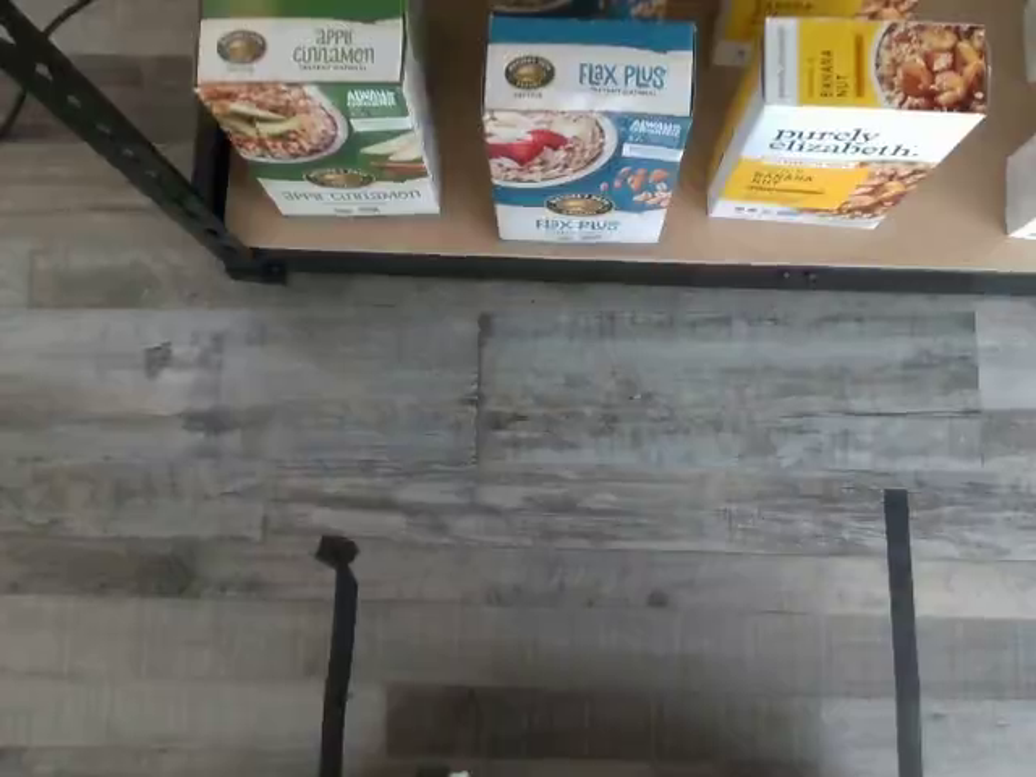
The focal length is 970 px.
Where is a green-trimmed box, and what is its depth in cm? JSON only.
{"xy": [316, 114], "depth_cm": 60.6}
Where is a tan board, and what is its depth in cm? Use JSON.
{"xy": [907, 243], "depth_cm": 76.7}
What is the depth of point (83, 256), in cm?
86.5
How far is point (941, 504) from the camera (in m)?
0.81
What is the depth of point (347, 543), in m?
0.82
